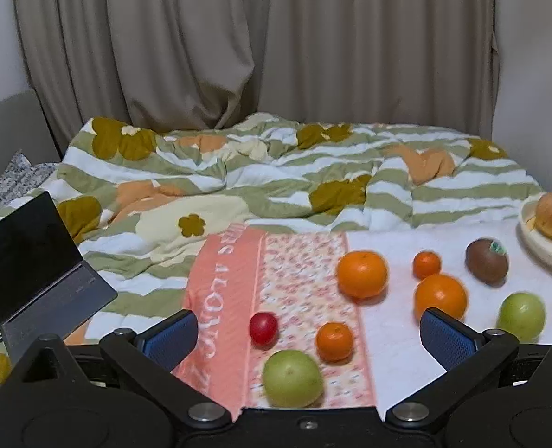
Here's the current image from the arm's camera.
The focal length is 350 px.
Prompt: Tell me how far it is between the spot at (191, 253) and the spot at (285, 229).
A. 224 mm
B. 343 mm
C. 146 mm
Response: A

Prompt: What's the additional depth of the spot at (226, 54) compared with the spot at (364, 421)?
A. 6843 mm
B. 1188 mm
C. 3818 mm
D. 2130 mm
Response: B

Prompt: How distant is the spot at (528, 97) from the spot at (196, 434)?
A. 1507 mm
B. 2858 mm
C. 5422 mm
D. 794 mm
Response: A

